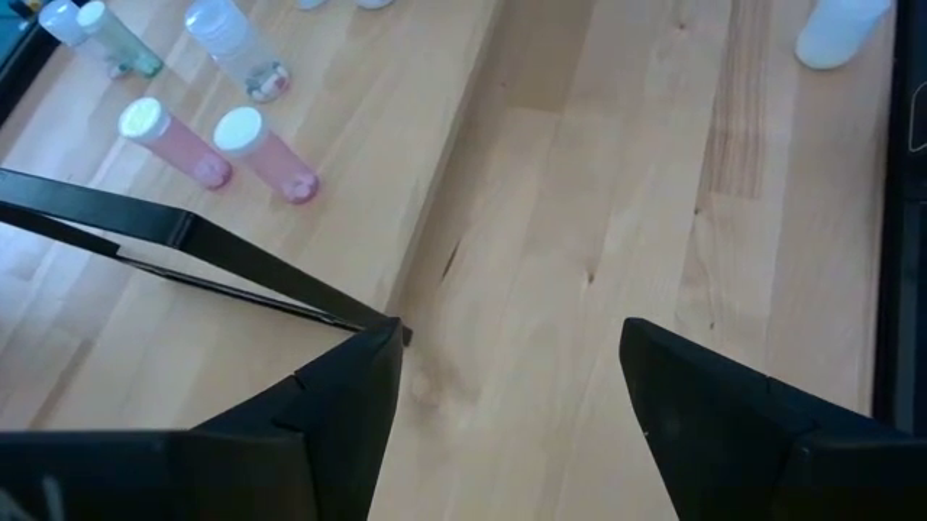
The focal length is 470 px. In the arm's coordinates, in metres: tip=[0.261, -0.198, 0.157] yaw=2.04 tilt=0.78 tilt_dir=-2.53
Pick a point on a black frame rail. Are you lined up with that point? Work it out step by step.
Black frame rail: pixel (44, 201)
Where the gripper would land if it went straight down: (530, 420)
Error right in the image ≈ -0.140 m
Error up in the image ≈ 0.049 m
Image right, in the arm's axes = (cos(yaw), sin(yaw)) = (cos(2.04), sin(2.04)) = (-0.452, 0.892)
Image up, in the arm's axes = (-sin(yaw), cos(yaw)) = (-0.892, -0.452)
Move = error right × image right + error up × image up = -0.140 × (-0.452, 0.892) + 0.049 × (-0.892, -0.452) = (0.020, -0.147) m
Goal = tip + move = (0.261, -0.198) + (0.020, -0.147) = (0.281, -0.345) m
Length of the move = √(0.020² + (-0.147)²) = 0.148 m
Lined up (within 0.02 m)? 0.148 ≥ 0.02, so no
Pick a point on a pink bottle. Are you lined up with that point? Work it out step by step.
Pink bottle: pixel (149, 125)
Where the gripper would land if it went straight down: (530, 420)
Error right in the image ≈ -0.193 m
Error up in the image ≈ 0.145 m
Image right, in the arm's axes = (cos(yaw), sin(yaw)) = (cos(2.04), sin(2.04)) = (-0.452, 0.892)
Image up, in the arm's axes = (-sin(yaw), cos(yaw)) = (-0.892, -0.452)
Move = error right × image right + error up × image up = -0.193 × (-0.452, 0.892) + 0.145 × (-0.892, -0.452) = (-0.042, -0.238) m
Goal = tip + move = (0.261, -0.198) + (-0.042, -0.238) = (0.219, -0.436) m
Length of the move = √((-0.042)² + (-0.238)²) = 0.242 m
Lined up (within 0.02 m)? 0.242 ≥ 0.02, so no
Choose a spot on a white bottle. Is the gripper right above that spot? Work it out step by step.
White bottle: pixel (829, 34)
Where the gripper would land if it went straight down: (530, 420)
Error right in the image ≈ 0.189 m
Error up in the image ≈ 0.209 m
Image right, in the arm's axes = (cos(yaw), sin(yaw)) = (cos(2.04), sin(2.04)) = (-0.452, 0.892)
Image up, in the arm's axes = (-sin(yaw), cos(yaw)) = (-0.892, -0.452)
Move = error right × image right + error up × image up = 0.189 × (-0.452, 0.892) + 0.209 × (-0.892, -0.452) = (-0.272, 0.074) m
Goal = tip + move = (0.261, -0.198) + (-0.272, 0.074) = (-0.011, -0.124) m
Length of the move = √((-0.272)² + 0.074²) = 0.282 m
Lined up (within 0.02 m)? 0.282 ≥ 0.02, so no
